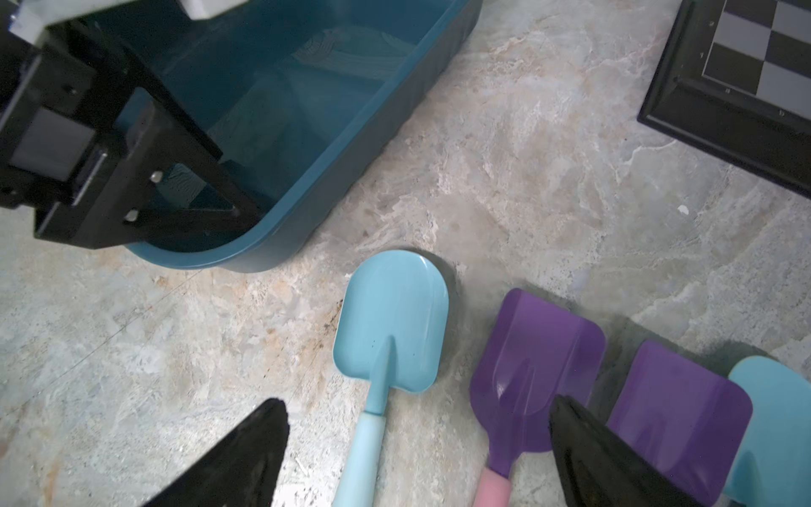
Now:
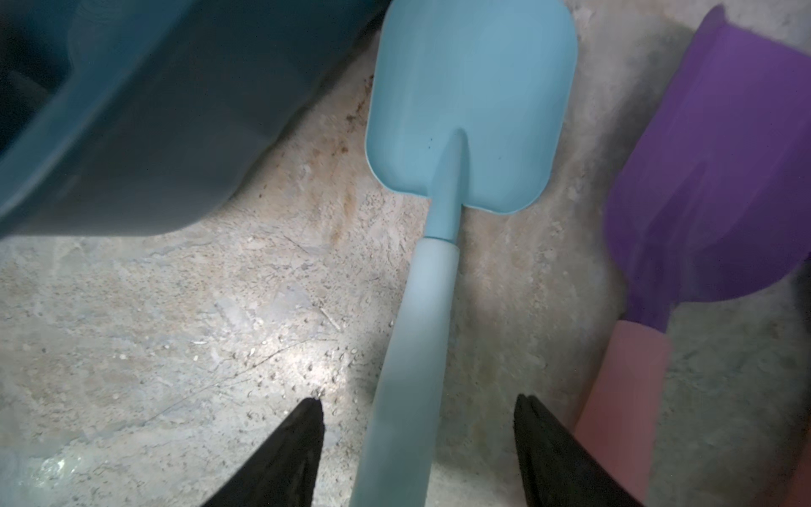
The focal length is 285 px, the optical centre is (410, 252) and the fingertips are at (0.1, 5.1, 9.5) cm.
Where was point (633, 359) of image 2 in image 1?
[489, 497]
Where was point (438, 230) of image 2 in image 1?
[373, 406]
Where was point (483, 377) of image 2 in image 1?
out of view
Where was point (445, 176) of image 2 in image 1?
[380, 367]
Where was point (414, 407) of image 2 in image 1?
out of view
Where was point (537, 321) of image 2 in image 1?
[437, 466]
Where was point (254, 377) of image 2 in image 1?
out of view
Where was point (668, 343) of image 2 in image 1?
[513, 484]
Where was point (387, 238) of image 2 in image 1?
[343, 406]
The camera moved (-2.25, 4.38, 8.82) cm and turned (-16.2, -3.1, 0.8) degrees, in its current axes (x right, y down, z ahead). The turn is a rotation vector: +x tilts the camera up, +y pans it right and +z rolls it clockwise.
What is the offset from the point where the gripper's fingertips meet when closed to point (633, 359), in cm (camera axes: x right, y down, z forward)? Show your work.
Same point in image 1: (489, 497)
Lens distortion: small
With the camera's turn undone = (489, 497) rotated by (16.2, 3.1, -0.8) degrees = (493, 383)
Shift in x = 493 - 633 = -140 px
Pixels from centre = 493 - 410 = 83 px
Depth = (focal length * move right - pixels from centre * move ahead) / shift = (285 * (-2.25) - 83 * 8.82) / (-140) = (-641.25 - 732.06) / (-140) = -1373.31 / (-140) = 9.8 cm
Right of the camera ~ 7.7 cm
Down from the camera ~ 3.5 cm
Offset = (right, down, depth) - fingertips = (7.7, 3.5, 9.8) - (0.1, 5.1, 9.5) = (7.6, -1.6, 0.3) cm
Between the fingers? no
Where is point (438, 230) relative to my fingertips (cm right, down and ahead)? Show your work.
Same point in image 1: (373, 406)
Lens distortion: small, but non-square pixels can throw off triangulation
Estimated depth ~ 11.0 cm
Right of the camera = (x - centre x) * depth / focal length = (438 - 410) * 11.0 / 285 = 1.1 cm
Down from the camera = (y - centre y) * depth / focal length = (230 - 252) * 11.0 / 285 = -0.8 cm
Offset = (right, down, depth) - fingertips = (1.1, -0.8, 11.0) - (0.1, 5.1, 9.5) = (1.0, -5.9, 1.5) cm
Between the fingers? no
